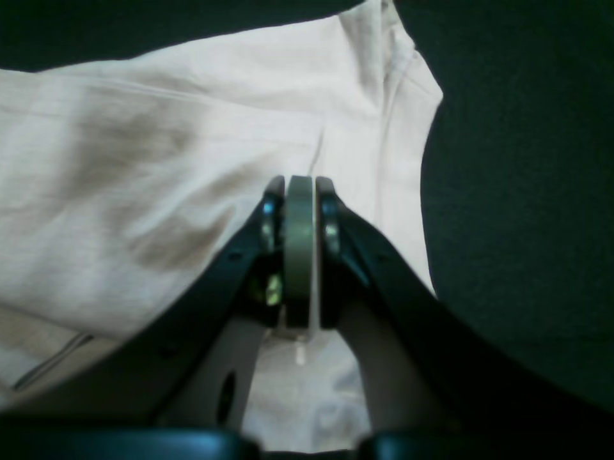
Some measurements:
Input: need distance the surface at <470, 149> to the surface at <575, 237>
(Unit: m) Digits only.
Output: 0.068
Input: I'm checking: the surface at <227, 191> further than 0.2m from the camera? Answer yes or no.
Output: no
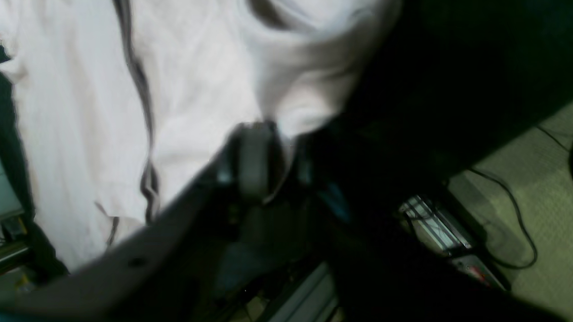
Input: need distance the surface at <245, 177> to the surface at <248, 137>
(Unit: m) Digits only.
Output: 0.016
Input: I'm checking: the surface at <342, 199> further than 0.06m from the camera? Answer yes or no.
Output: yes
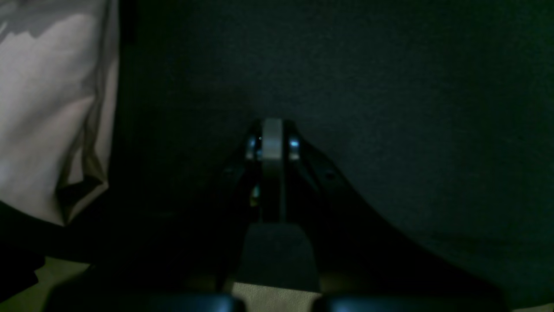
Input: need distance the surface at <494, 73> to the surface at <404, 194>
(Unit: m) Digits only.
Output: 0.097
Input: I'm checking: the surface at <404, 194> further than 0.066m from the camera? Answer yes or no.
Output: yes
